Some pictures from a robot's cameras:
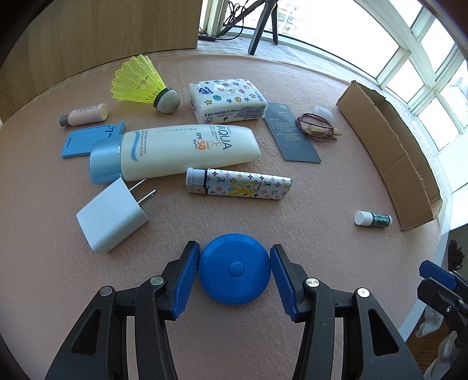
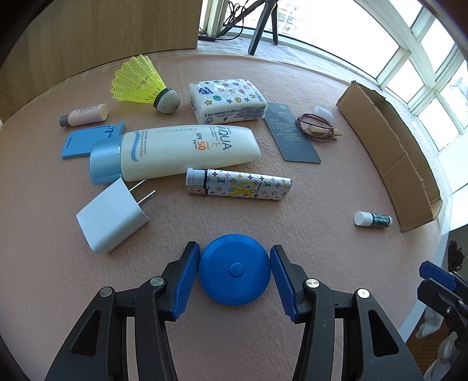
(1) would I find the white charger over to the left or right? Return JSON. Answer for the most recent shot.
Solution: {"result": "left"}
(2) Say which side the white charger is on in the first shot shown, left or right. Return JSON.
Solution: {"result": "left"}
